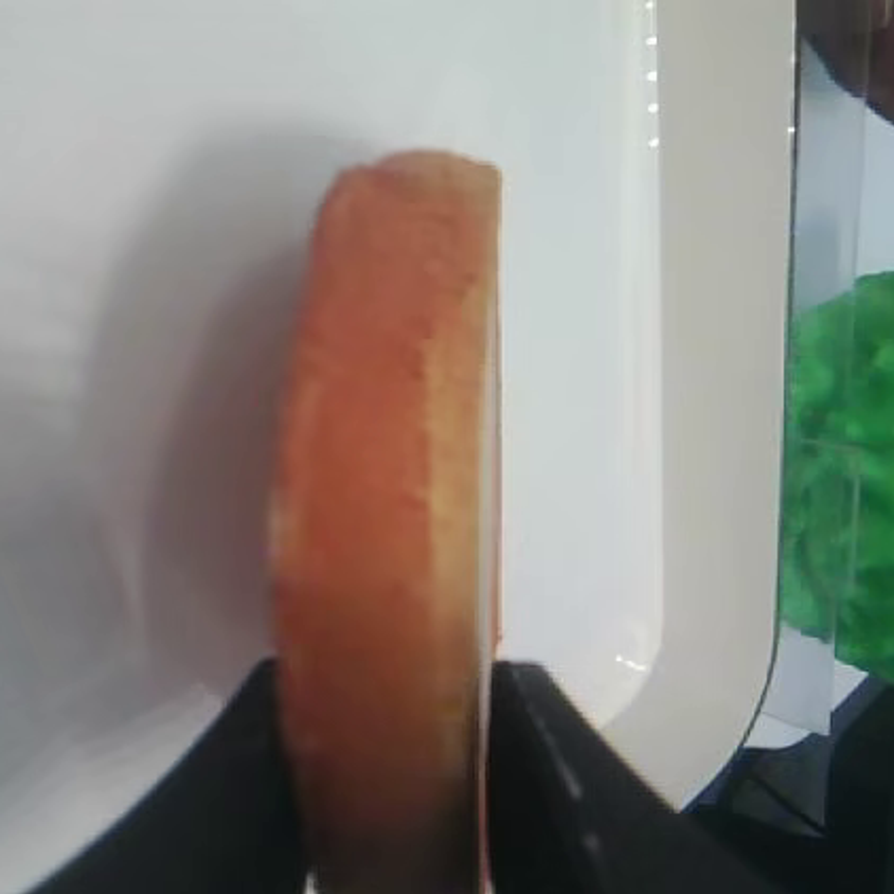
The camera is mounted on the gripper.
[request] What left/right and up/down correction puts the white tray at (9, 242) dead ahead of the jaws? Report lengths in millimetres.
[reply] 47 mm to the left, 49 mm up.
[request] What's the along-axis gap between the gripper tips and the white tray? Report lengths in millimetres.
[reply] 23 mm.
